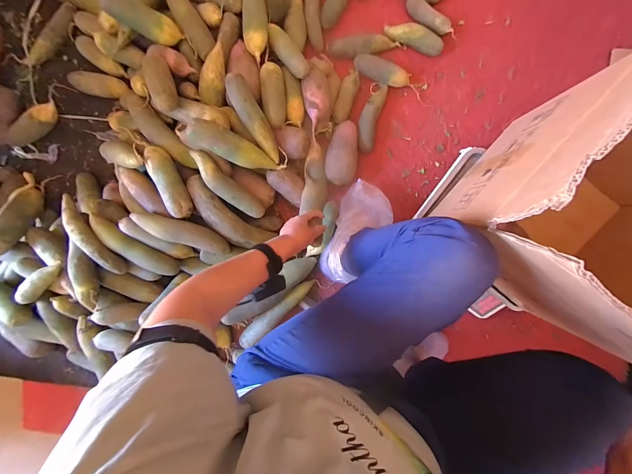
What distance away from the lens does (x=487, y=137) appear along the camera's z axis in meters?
0.776

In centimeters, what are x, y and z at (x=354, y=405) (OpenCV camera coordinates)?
(4.0, 17.3, 28.9)

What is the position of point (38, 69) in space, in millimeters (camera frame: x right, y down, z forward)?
(-771, -467, 782)

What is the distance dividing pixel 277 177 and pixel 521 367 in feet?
2.066

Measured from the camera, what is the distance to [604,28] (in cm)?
75.3

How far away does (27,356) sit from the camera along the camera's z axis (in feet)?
2.365

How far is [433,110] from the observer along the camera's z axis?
767 millimetres

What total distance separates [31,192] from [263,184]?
59.0 centimetres

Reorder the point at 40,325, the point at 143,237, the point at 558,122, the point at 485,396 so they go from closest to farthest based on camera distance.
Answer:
the point at 558,122
the point at 485,396
the point at 143,237
the point at 40,325

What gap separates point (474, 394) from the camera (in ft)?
1.764

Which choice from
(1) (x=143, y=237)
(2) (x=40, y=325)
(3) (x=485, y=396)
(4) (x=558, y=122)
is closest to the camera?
(4) (x=558, y=122)

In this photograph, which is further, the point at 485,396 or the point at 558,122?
the point at 485,396

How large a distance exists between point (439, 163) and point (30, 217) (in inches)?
41.29

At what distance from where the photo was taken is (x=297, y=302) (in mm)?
749

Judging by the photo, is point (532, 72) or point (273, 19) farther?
point (532, 72)

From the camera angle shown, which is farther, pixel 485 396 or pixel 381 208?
pixel 381 208

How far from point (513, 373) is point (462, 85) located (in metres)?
0.703

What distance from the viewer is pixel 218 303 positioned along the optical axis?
0.378 m

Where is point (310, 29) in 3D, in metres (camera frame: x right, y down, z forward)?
(-0.016, -0.541, 0.731)

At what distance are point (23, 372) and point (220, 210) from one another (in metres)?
0.674

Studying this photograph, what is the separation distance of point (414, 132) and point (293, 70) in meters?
0.355

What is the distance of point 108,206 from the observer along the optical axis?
647mm

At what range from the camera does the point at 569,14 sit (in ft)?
2.500
